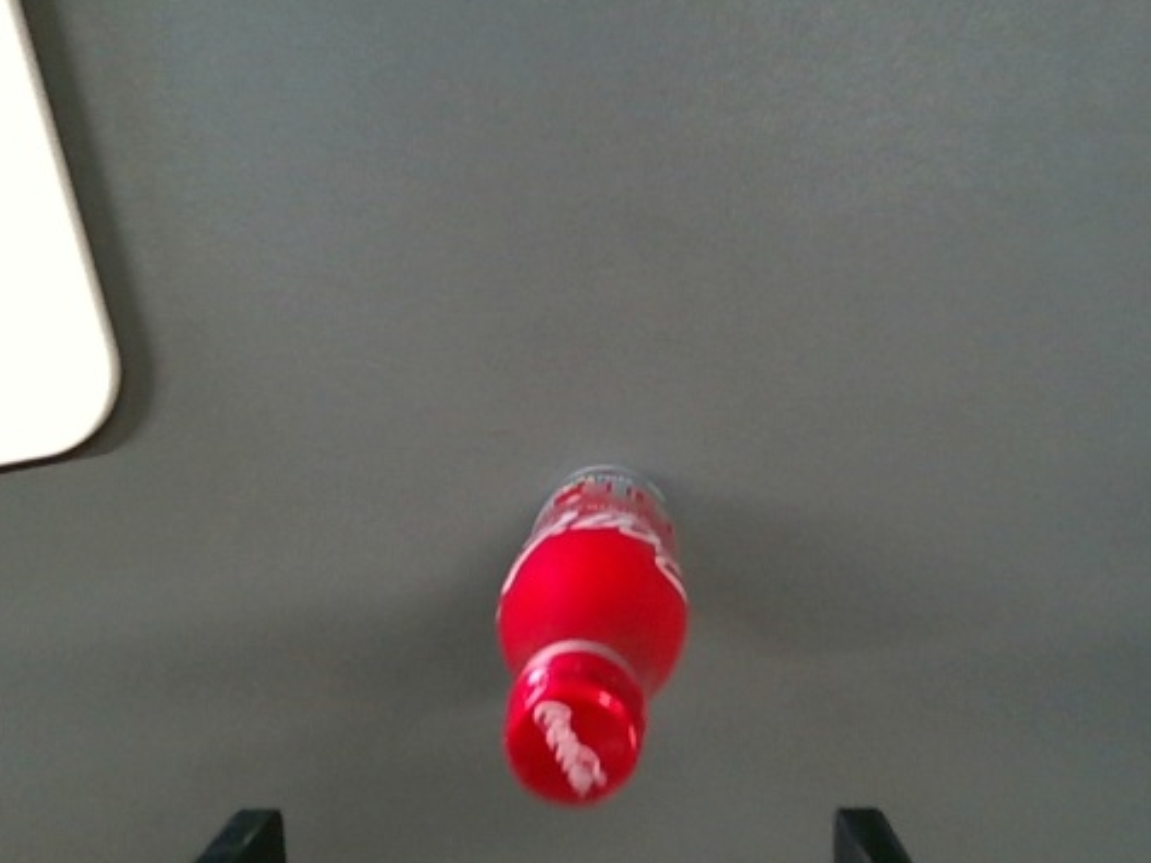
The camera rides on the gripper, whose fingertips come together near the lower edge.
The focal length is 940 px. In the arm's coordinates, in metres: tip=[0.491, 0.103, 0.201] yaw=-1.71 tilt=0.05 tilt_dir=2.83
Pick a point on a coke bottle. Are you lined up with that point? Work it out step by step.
Coke bottle: pixel (593, 603)
Going straight down, the gripper lands at: (554, 791)
Offset right in the image ≈ 0.007 m
Offset up in the image ≈ 0.023 m
Image right, in the arm's axes = (cos(yaw), sin(yaw)) = (cos(-1.71), sin(-1.71)) = (-0.139, -0.990)
Image up, in the arm's axes = (-sin(yaw), cos(yaw)) = (0.990, -0.139)
Move = offset right × image right + offset up × image up = 0.007 × (-0.139, -0.990) + 0.023 × (0.990, -0.139) = (0.022, -0.010) m
Goal = tip + move = (0.491, 0.103) + (0.022, -0.010) = (0.513, 0.093) m
Distance to move = √(0.022² + (-0.010)²) = 0.024 m
Lined up (within 0.02 m)? 0.024 ≥ 0.02, so no
